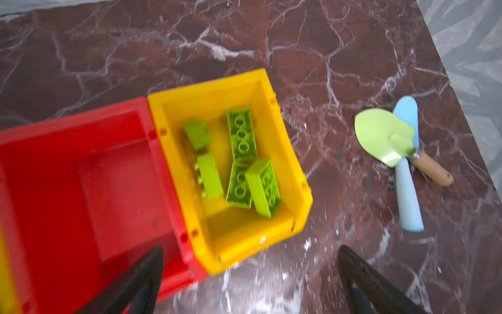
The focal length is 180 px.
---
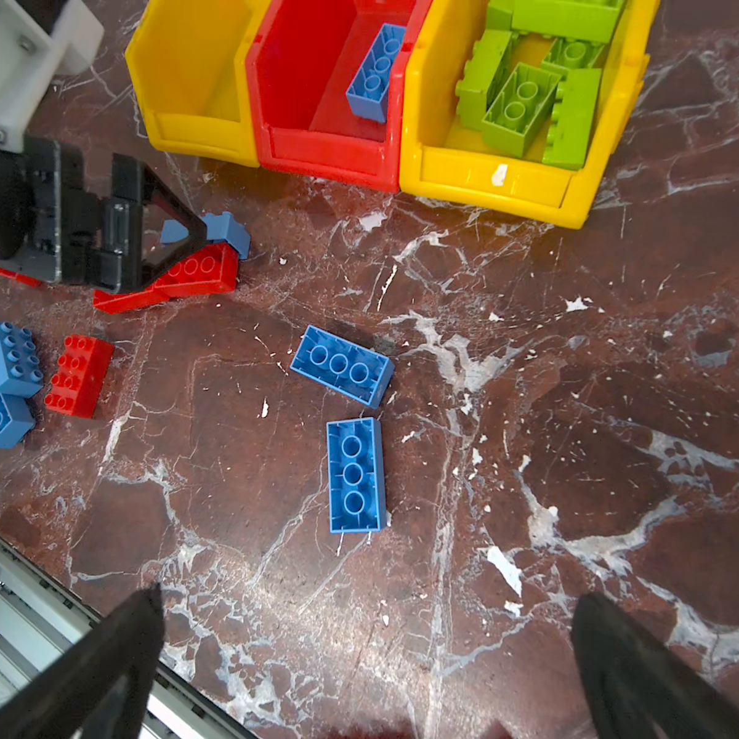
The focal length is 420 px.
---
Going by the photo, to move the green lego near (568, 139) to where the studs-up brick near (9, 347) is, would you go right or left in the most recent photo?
left
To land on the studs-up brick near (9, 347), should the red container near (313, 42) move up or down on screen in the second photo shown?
down
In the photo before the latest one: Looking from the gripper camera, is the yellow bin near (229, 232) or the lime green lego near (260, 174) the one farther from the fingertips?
yellow bin
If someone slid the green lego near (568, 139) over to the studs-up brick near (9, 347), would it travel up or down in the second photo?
down
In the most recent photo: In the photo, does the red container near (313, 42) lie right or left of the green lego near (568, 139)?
left
